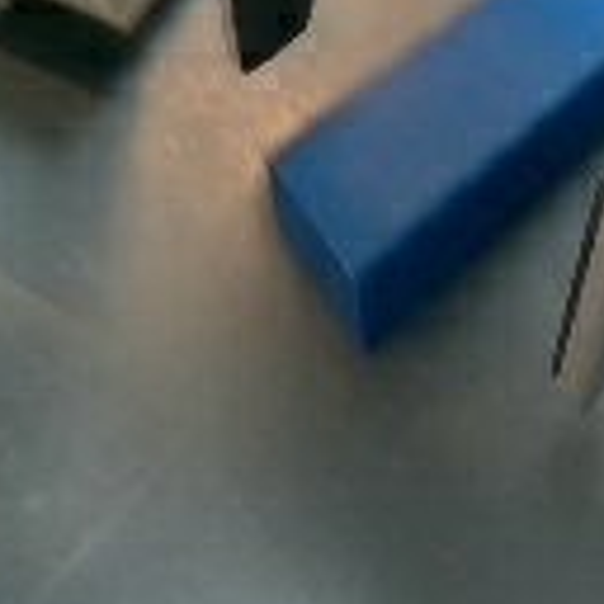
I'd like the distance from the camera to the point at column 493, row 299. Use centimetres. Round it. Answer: Its depth is about 15 centimetres.
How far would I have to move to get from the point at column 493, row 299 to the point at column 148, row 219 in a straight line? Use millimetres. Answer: Estimated: 81 millimetres.
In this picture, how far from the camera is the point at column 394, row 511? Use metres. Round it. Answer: Depth: 0.14 metres.
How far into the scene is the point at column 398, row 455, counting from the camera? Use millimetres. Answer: Roughly 142 millimetres.
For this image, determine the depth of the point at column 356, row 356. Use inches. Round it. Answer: Looks like 6 inches.
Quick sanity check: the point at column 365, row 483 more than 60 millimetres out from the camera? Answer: yes
